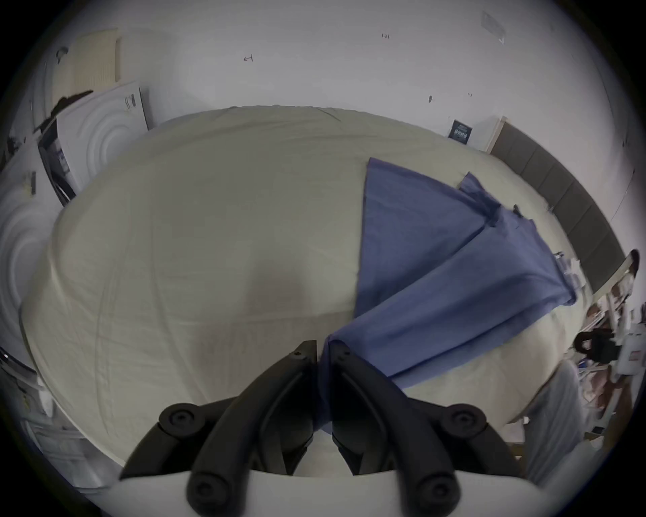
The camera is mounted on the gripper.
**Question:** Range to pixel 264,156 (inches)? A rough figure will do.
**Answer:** Depth: 12 inches.

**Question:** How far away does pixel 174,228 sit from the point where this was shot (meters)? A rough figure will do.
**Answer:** Somewhere near 0.19 meters.

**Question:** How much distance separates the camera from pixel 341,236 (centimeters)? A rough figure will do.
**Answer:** The depth is 21 centimeters.

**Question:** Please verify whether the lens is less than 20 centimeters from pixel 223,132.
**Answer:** No.

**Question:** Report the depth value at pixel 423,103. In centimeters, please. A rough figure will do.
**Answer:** That's 75 centimeters.

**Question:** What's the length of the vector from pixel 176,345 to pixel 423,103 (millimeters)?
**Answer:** Somewhere around 1344 millimeters.

